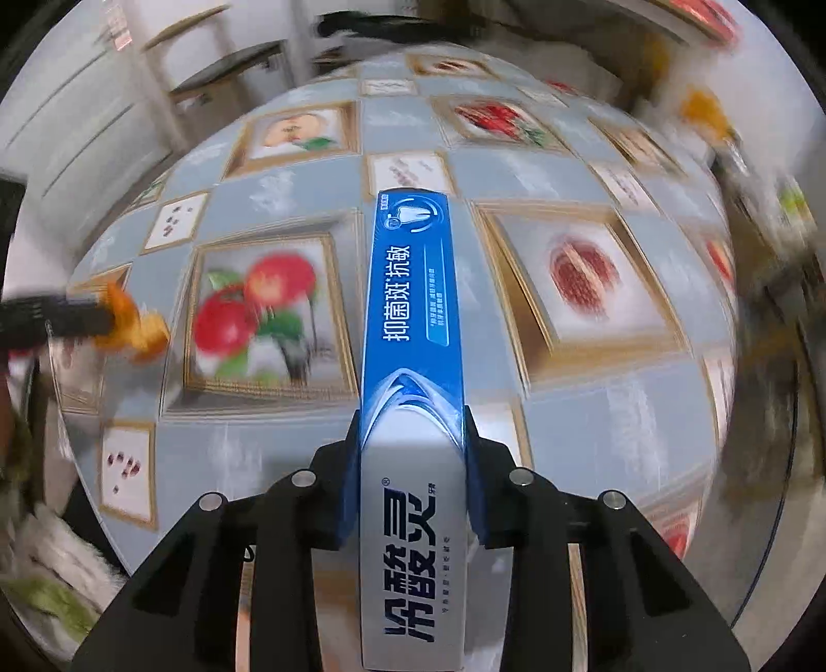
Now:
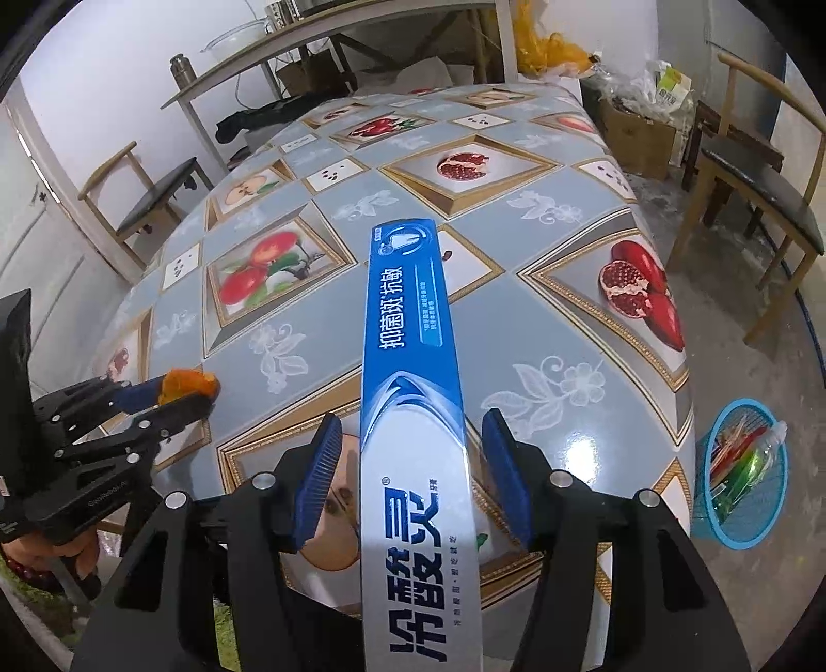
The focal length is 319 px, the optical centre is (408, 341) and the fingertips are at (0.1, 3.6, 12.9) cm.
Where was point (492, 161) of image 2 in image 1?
[622, 283]
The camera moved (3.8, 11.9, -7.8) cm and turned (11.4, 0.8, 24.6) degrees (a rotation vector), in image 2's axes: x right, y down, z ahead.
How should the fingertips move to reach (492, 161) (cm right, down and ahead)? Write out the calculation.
Same point in image 1: (622, 283)
Lens distortion: too large to triangulate
Depth ≈ 26.7 cm
Right of the camera ≈ 8.2 cm
Down from the camera ≈ -17.5 cm
From the fingertips = (right, down, depth) - fingertips = (8.2, -17.5, 26.7) - (0.1, 3.6, 12.9) = (8.1, -21.1, 13.8) cm
Between the fingers? no
